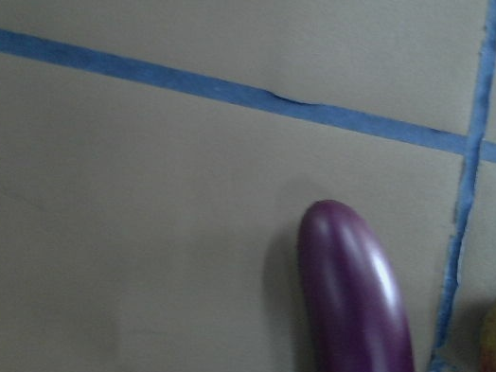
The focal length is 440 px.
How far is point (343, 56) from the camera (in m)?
0.213
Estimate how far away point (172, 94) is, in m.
0.198
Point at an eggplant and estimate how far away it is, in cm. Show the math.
Position in the image: (356, 311)
Opposite edges: (312, 332), (406, 317)
Apparent span = √((406 - 312)² + (332 - 317)²) = 95 px
True span ≈ 4.2 cm
Distance from the camera = focal length × true span / apparent span = 440 × 4.2 / 95 = 19.5 cm
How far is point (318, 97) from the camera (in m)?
0.211
